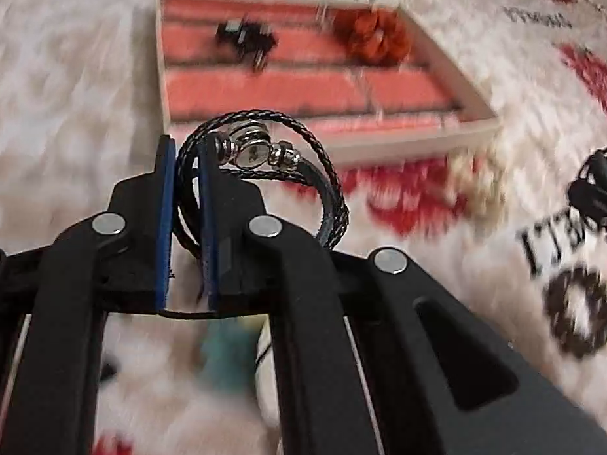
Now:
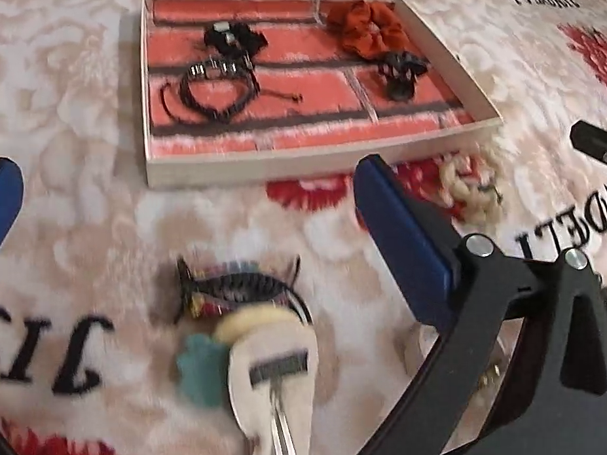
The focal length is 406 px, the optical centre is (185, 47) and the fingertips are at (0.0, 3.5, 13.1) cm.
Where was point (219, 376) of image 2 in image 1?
[245, 363]
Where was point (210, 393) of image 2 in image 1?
[234, 381]
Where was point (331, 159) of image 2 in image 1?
[342, 152]
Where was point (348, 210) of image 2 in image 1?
[359, 201]
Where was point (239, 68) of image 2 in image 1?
[251, 64]
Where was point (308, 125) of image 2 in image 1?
[319, 119]
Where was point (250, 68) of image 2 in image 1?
[262, 64]
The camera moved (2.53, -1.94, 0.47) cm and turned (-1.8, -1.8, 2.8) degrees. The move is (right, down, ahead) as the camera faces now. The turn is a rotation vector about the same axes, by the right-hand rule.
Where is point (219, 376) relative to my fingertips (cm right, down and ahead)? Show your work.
Same point in image 1: (245, 363)
Lens distortion: too large to triangulate
Depth by eye ≈ 15.4 cm
Right of the camera ≈ 1.7 cm
Down from the camera ≈ 16.6 cm
Offset = (right, down, depth) − fingertips = (1.7, 16.6, 15.4) − (0.0, 3.5, 13.1) = (1.7, 13.1, 2.3) cm
Between the fingers? no
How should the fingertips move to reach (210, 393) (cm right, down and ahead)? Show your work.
Same point in image 1: (234, 381)
Lens distortion: too large to triangulate
Depth by eye ≈ 15.2 cm
Right of the camera ≈ 1.3 cm
Down from the camera ≈ 17.9 cm
Offset = (right, down, depth) − fingertips = (1.3, 17.9, 15.2) − (0.0, 3.5, 13.1) = (1.3, 14.4, 2.1) cm
Between the fingers? no
